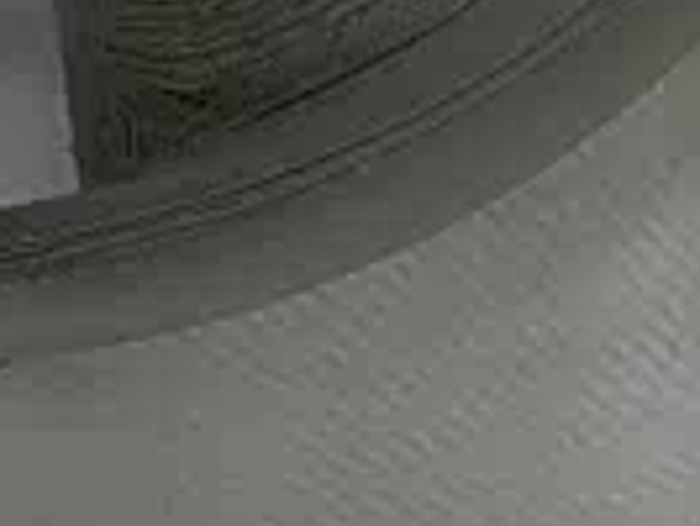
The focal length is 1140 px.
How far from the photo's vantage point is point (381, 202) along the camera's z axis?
5.33 inches

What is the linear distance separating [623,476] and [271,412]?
0.055 m

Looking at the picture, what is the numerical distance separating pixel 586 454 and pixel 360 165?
6.7 centimetres

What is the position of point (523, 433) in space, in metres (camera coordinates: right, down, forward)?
(0.027, 0.026, 0.173)

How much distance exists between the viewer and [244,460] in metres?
0.173

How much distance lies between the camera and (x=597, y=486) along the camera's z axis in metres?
0.172

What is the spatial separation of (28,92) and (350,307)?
0.194 feet

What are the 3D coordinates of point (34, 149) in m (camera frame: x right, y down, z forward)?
(-0.048, -0.017, 0.176)

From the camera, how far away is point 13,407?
0.174 m

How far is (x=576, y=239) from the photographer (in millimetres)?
178

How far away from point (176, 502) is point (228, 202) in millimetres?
61

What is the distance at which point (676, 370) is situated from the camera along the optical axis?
0.572 feet

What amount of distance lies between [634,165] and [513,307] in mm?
30

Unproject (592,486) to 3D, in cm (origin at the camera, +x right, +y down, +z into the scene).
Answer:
(3.7, 3.4, 17.2)

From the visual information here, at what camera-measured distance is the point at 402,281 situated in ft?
0.582

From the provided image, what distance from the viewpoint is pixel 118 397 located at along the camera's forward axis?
175 millimetres

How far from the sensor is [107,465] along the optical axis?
173 millimetres
